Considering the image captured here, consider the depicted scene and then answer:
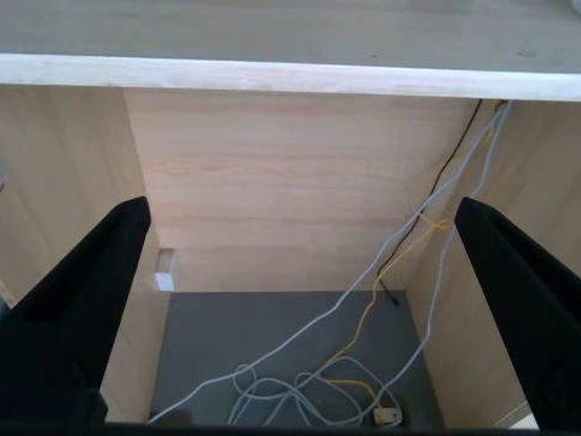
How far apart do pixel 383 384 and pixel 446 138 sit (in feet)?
2.149

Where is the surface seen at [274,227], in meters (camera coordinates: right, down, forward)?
(-0.039, 0.027, 1.052)

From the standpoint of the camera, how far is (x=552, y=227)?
2.339 feet

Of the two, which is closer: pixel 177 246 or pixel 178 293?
pixel 177 246

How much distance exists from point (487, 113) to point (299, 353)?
2.477 ft

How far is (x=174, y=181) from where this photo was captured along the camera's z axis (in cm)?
91.7

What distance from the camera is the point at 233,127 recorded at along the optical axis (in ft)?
2.746

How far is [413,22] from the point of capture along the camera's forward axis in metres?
0.288

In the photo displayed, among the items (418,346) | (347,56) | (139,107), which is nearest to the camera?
(347,56)

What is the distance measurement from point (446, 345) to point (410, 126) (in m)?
0.567

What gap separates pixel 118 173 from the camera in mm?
734

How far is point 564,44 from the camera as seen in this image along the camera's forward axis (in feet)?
0.896

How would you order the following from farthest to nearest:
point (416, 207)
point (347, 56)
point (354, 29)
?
point (416, 207) > point (354, 29) > point (347, 56)

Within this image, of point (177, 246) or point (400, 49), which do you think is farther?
point (177, 246)

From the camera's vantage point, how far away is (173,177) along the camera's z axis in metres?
0.911

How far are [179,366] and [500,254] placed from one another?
3.682ft

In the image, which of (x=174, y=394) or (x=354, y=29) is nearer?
(x=354, y=29)

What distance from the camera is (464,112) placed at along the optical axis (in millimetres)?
857

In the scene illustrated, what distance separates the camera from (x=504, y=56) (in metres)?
0.241

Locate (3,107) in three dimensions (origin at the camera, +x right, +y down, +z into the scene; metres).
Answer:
(-0.265, -0.102, 0.371)

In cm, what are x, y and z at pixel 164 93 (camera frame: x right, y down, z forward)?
(-24.0, -23.6, 77.7)

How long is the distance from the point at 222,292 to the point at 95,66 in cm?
108.8

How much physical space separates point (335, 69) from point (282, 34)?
5.1cm
